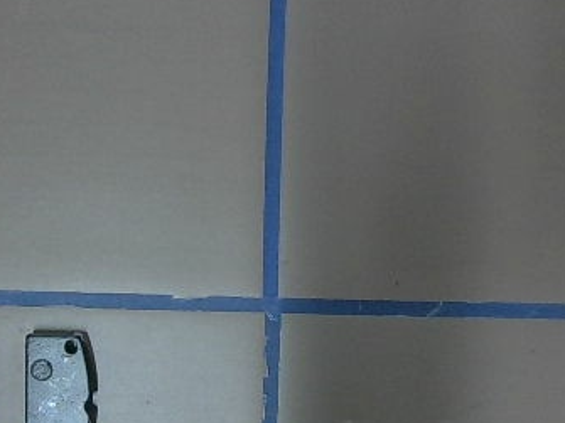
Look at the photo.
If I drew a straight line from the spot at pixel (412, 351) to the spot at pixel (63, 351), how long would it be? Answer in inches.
8.6in
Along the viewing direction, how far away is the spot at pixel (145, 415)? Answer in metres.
0.488m
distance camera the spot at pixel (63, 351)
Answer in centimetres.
47.8cm
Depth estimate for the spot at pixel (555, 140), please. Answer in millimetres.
494mm
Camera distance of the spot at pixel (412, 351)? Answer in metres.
0.491m
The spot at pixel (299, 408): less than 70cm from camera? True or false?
True
